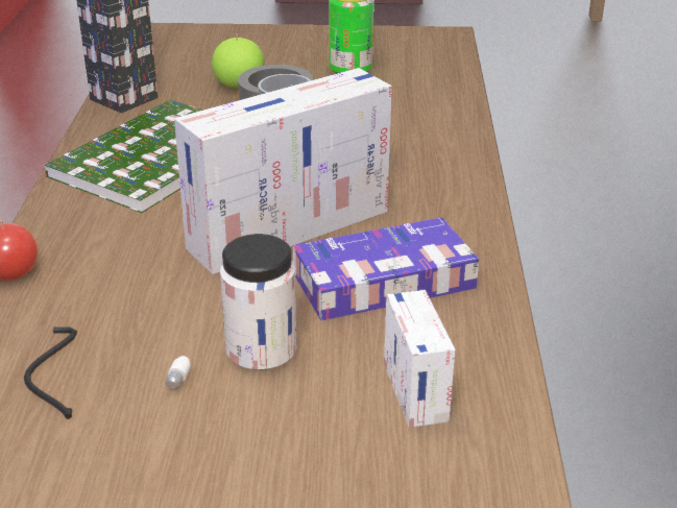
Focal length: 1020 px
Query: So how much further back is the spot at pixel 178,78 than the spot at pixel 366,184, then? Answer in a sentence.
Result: Subtracting the depth of the spot at pixel 366,184 from that of the spot at pixel 178,78 gives 0.37 m.
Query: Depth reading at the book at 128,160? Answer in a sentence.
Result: The book at 128,160 has a depth from the camera of 1.28 m.
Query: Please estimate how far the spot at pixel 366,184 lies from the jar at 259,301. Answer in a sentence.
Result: Going straight from the spot at pixel 366,184 to the jar at 259,301 covers 0.30 m.
